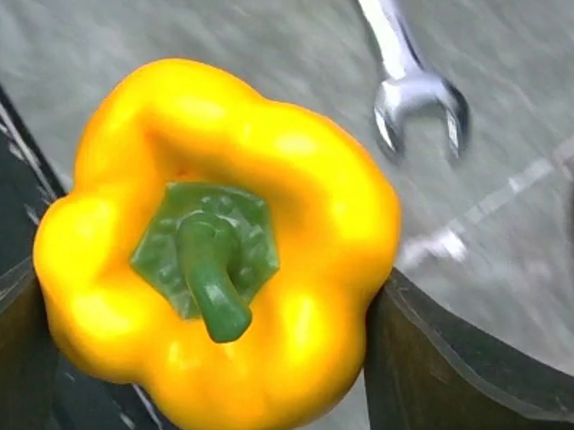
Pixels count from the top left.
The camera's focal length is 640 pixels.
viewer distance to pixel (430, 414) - 9.0 cm
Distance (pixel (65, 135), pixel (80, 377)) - 10.7 cm
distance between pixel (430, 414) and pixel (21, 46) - 26.7 cm
